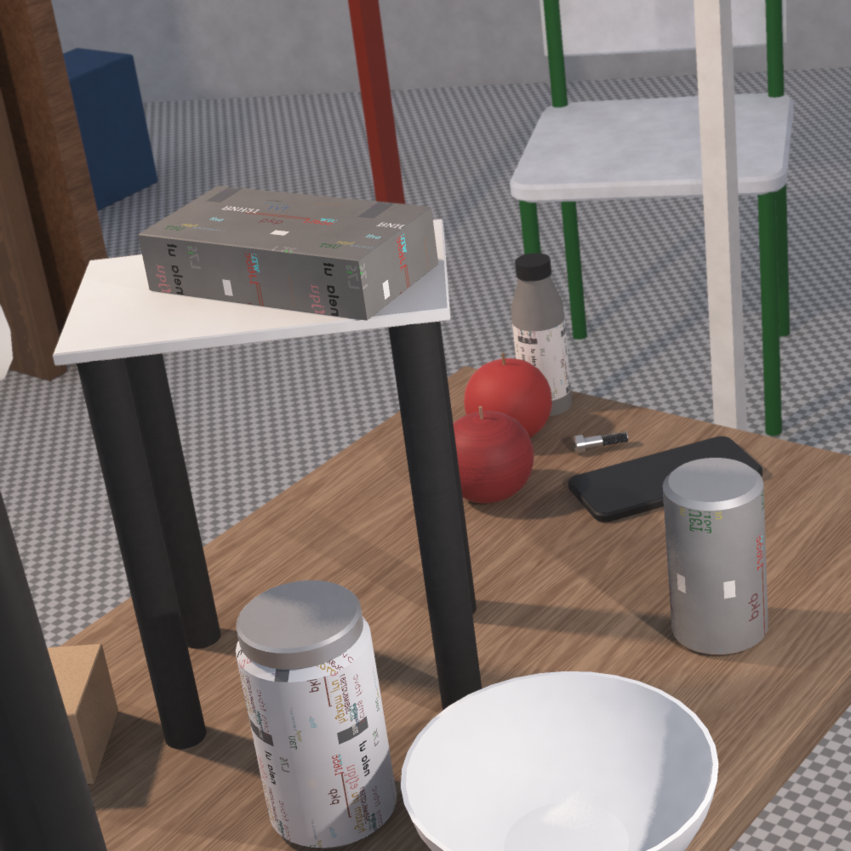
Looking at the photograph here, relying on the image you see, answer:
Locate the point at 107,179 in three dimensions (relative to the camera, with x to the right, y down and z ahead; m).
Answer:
(-0.779, -0.604, 4.321)

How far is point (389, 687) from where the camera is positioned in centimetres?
121.2

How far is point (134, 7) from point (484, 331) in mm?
2036

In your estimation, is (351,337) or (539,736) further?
(351,337)

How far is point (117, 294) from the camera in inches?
43.71

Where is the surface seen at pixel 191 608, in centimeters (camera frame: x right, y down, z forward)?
(-16.8, 13.2, 126.5)

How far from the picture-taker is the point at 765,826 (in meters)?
2.117

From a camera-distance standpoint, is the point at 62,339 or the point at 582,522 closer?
the point at 62,339

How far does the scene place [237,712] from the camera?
120.7 cm

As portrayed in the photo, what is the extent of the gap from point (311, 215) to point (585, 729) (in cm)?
36.1

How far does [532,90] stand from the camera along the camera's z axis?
4.760 metres

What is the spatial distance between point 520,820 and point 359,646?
15.3cm

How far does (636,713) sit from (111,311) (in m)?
0.406

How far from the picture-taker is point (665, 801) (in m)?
1.051

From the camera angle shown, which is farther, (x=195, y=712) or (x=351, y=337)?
(x=351, y=337)

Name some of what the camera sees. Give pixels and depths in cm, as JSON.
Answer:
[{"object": "bottle", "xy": [541, 326], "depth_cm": 149.2}, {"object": "phone", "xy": [645, 478], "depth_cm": 140.3}]

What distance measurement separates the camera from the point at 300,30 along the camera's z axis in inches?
192.38

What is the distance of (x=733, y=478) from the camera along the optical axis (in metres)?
1.165
